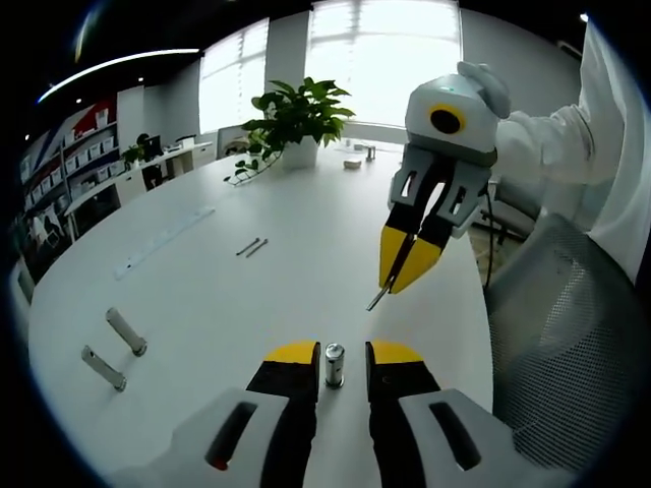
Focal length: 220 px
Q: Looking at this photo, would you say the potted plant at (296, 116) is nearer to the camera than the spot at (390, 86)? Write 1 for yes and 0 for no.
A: 1
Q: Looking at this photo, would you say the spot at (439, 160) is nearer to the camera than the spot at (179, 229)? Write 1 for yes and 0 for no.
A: 1
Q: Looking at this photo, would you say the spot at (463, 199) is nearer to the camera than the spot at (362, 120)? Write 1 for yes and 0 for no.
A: 1
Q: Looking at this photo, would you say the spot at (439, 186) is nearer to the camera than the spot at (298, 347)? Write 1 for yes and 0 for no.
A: 0
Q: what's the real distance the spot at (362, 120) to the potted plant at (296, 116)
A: Approx. 180.4 centimetres.
